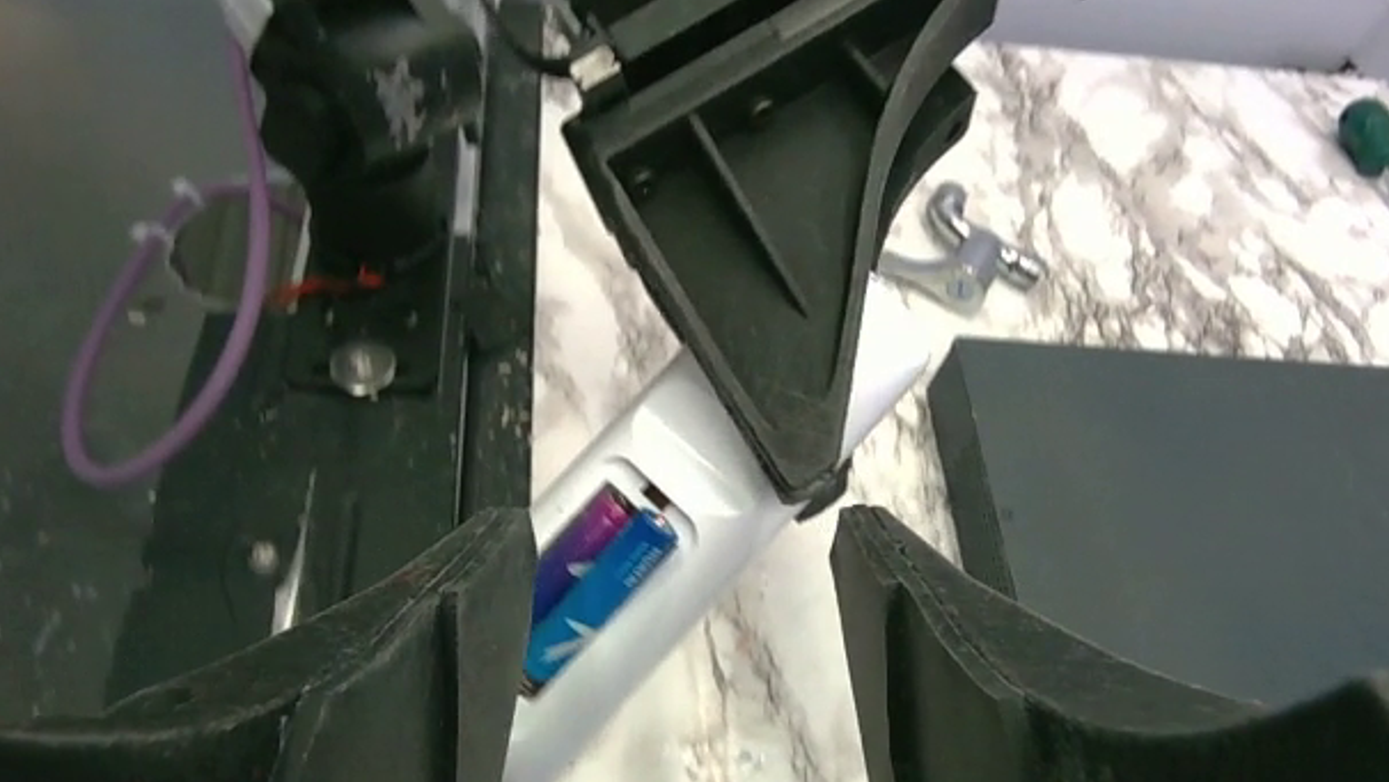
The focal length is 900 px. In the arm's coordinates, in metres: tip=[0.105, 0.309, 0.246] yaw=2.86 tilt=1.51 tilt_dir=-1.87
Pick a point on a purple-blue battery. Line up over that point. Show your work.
Purple-blue battery: pixel (606, 517)
Spot straight below the gripper: (648, 651)
Offset right in the picture ≈ -0.011 m
Offset up in the picture ≈ 0.023 m
Picture right, in the arm's axes = (cos(yaw), sin(yaw)) = (cos(2.86), sin(2.86)) = (-0.961, 0.278)
Picture up, in the arm's axes = (-sin(yaw), cos(yaw)) = (-0.278, -0.961)
Move = offset right · picture right + offset up · picture up = -0.011 · (-0.961, 0.278) + 0.023 · (-0.278, -0.961) = (0.004, -0.025) m
Goal = tip + move = (0.105, 0.309) + (0.004, -0.025) = (0.109, 0.284) m
Length of the move = √(0.004² + (-0.025)²) = 0.025 m
Lined up already (within 0.02 m)? 0.025 ≥ 0.02, so no
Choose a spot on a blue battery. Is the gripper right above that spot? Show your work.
Blue battery: pixel (640, 546)
Spot straight below the gripper: (648, 651)
Offset right in the picture ≈ -0.003 m
Offset up in the picture ≈ 0.016 m
Picture right, in the arm's axes = (cos(yaw), sin(yaw)) = (cos(2.86), sin(2.86)) = (-0.961, 0.278)
Picture up, in the arm's axes = (-sin(yaw), cos(yaw)) = (-0.278, -0.961)
Move = offset right · picture right + offset up · picture up = -0.003 · (-0.961, 0.278) + 0.016 · (-0.278, -0.961) = (-0.002, -0.016) m
Goal = tip + move = (0.105, 0.309) + (-0.002, -0.016) = (0.103, 0.293) m
Length of the move = √((-0.002)² + (-0.016)²) = 0.016 m
Lined up (within 0.02 m)? 0.016 < 0.02, so yes
